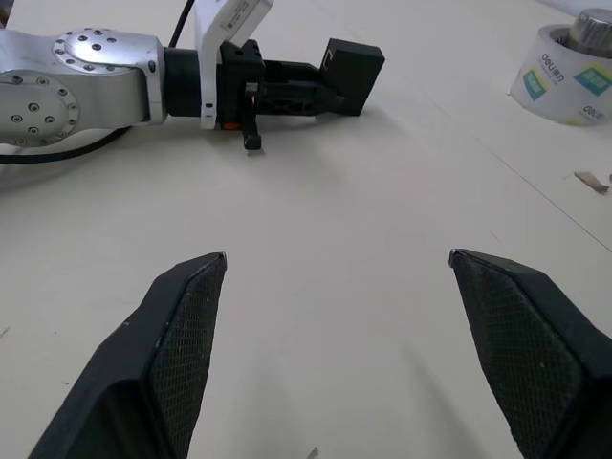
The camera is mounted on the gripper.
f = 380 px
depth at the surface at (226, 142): 29.2 cm
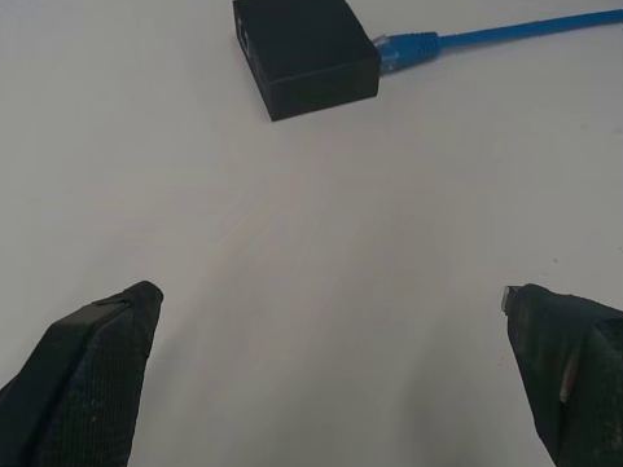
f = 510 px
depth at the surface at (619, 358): 6.7 cm
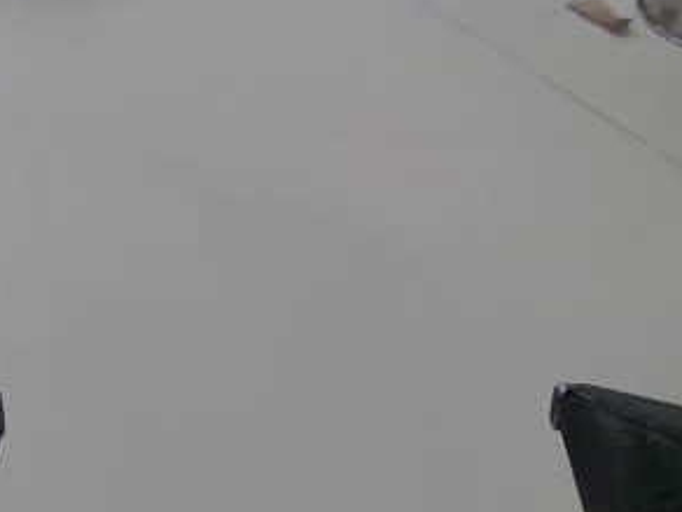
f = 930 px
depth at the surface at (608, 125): 34.1 cm
